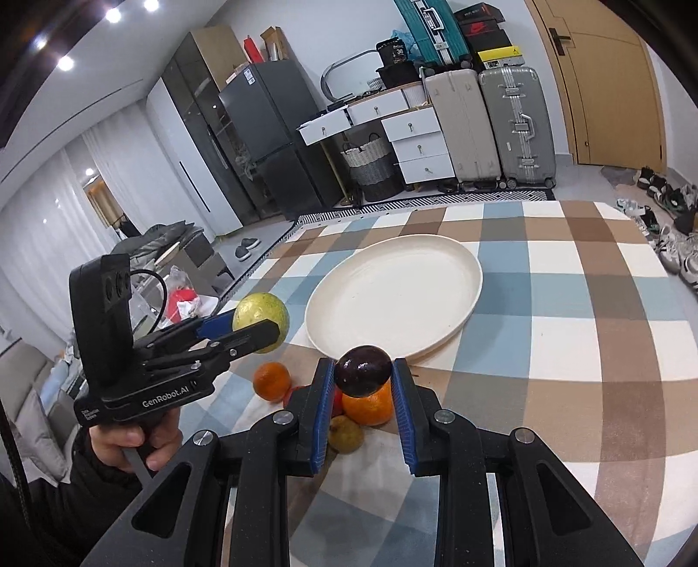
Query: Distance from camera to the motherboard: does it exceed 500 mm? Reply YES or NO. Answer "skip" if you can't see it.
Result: skip
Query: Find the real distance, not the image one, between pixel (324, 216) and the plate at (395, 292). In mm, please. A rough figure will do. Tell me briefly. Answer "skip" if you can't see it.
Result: 1947 mm
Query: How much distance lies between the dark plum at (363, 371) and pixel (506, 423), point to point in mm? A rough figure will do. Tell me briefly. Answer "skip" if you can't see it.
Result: 124 mm or so.
